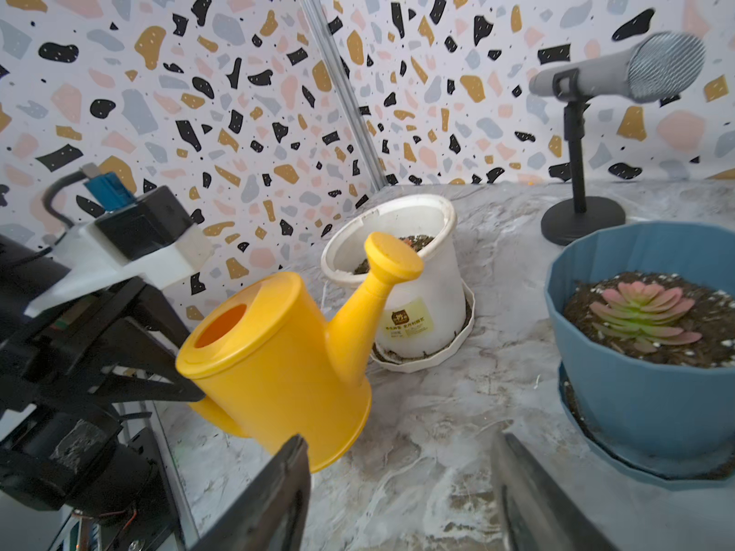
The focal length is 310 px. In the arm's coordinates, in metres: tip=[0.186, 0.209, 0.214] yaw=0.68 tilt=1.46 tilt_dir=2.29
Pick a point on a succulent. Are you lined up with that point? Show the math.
Succulent: pixel (643, 309)
Spot straight below the gripper: below the image
Offset right in the image ≈ 0.144 m
Offset up in the image ≈ 0.123 m
Image right, in the arm's axes = (cos(yaw), sin(yaw)) = (cos(0.68), sin(0.68)) = (0.778, 0.629)
Image up, in the arm's axes = (-sin(yaw), cos(yaw)) = (-0.629, 0.778)
Move = offset right × image right + offset up × image up = 0.144 × (0.778, 0.629) + 0.123 × (-0.629, 0.778) = (0.035, 0.186) m
Target = tip + move = (0.186, 0.209) + (0.035, 0.186) = (0.221, 0.395) m
Length of the move = √(0.035² + 0.186²) = 0.189 m
Lined up (within 0.02 m)? 0.189 ≥ 0.02, so no
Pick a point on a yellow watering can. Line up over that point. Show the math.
Yellow watering can: pixel (278, 362)
Spot straight below the gripper: below the image
Offset right in the image ≈ -0.094 m
Offset up in the image ≈ 0.081 m
Image right, in the arm's axes = (cos(yaw), sin(yaw)) = (cos(0.68), sin(0.68)) = (0.778, 0.629)
Image up, in the arm's axes = (-sin(yaw), cos(yaw)) = (-0.629, 0.778)
Move = offset right × image right + offset up × image up = -0.094 × (0.778, 0.629) + 0.081 × (-0.629, 0.778) = (-0.124, 0.004) m
Target = tip + move = (0.186, 0.209) + (-0.124, 0.004) = (0.062, 0.213) m
Length of the move = √((-0.124)² + 0.004²) = 0.124 m
Lined up before moving (within 0.02 m)? 0.124 ≥ 0.02, so no
